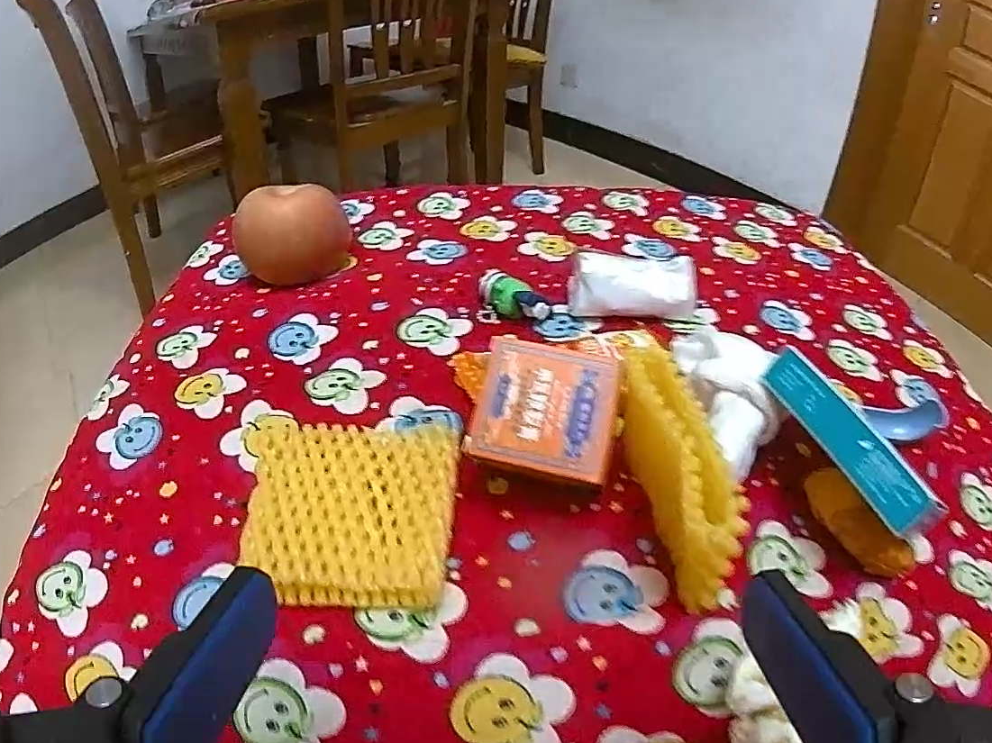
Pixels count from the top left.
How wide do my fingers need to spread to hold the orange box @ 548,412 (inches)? 1.9 inches
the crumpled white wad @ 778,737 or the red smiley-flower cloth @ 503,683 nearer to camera the crumpled white wad
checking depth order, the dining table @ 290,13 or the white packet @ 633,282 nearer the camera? the white packet
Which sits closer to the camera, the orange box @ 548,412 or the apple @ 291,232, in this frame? the orange box
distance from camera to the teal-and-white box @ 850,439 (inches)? 6.9 inches
